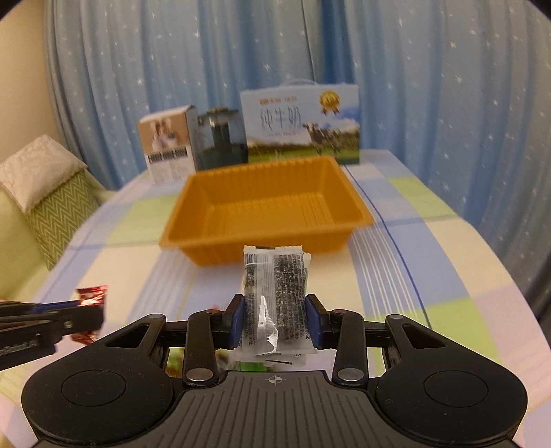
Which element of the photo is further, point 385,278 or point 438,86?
point 438,86

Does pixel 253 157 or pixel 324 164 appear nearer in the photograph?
pixel 324 164

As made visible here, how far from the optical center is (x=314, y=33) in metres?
0.549

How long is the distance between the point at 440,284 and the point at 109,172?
1564 mm

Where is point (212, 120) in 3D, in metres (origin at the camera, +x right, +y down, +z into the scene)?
(-0.149, -0.280, 0.549)

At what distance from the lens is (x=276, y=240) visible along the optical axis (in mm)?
316

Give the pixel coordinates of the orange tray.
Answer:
[269, 241]

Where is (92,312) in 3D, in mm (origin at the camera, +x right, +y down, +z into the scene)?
(-141, 57, 156)

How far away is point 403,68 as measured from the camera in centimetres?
57.0

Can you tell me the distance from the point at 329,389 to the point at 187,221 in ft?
1.220

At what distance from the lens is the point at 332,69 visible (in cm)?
68.0

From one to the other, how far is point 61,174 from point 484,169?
177.7 centimetres

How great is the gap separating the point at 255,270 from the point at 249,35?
88.8 cm

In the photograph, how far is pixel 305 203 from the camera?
46.0cm

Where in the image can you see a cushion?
(52, 203)

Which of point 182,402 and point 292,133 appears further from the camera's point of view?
point 292,133

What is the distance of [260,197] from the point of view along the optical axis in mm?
480

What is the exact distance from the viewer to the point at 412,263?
12.56 inches

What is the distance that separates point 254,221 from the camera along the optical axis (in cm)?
43.5
